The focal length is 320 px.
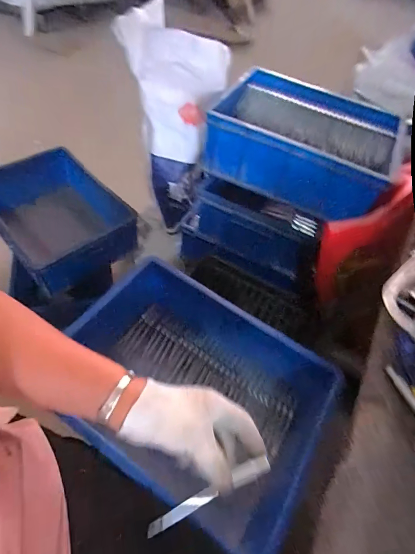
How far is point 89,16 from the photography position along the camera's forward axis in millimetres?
2032

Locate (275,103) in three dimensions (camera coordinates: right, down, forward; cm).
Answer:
(16.9, -43.1, 80.5)

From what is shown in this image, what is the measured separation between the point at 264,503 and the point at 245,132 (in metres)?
0.64

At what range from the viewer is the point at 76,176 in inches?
36.77

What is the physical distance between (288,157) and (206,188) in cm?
24.9

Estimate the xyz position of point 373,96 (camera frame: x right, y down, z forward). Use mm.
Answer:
(562, -610, 1097)

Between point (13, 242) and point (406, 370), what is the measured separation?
953 mm

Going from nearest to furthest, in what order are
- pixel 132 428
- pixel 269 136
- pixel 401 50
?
pixel 132 428
pixel 269 136
pixel 401 50

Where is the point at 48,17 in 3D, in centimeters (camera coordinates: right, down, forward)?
(-102.8, -168.4, 210.9)

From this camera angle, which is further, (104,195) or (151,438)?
(104,195)

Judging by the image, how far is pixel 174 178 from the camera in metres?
0.87

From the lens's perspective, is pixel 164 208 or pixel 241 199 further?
pixel 164 208

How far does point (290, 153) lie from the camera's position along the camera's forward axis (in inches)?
26.76

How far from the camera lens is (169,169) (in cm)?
86.0

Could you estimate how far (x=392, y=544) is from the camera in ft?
0.99

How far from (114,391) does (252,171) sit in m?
0.61

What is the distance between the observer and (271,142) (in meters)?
0.67

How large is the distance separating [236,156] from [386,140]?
33.9 cm

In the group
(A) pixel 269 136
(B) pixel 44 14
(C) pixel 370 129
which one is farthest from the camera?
(B) pixel 44 14

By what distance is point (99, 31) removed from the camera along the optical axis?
76.02 inches

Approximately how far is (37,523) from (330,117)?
2.970 ft

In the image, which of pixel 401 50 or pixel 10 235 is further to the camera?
pixel 401 50

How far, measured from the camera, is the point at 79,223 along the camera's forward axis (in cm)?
95.6
